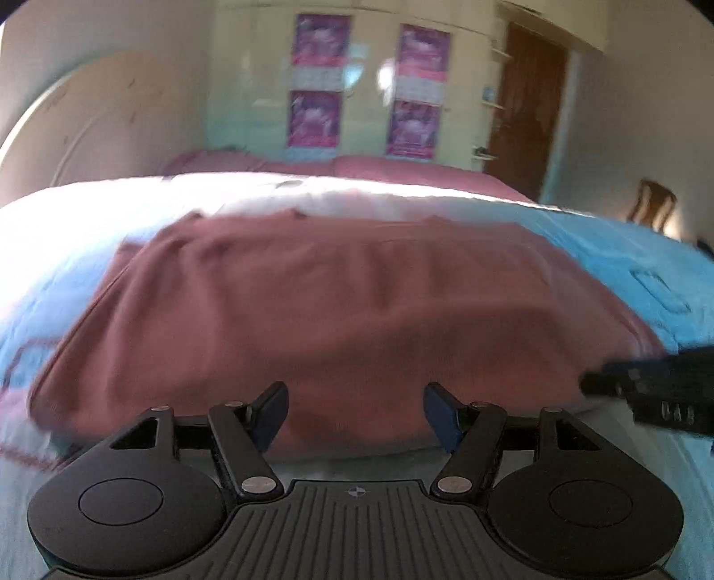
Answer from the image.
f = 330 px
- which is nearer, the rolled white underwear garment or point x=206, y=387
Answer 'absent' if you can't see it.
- absent
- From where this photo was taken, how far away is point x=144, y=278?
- Approximately 20.1 centimeters.
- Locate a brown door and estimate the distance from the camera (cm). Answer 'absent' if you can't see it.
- x=527, y=112, 250.1 centimeters
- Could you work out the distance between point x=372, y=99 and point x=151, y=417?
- Approximately 251.7 centimeters.
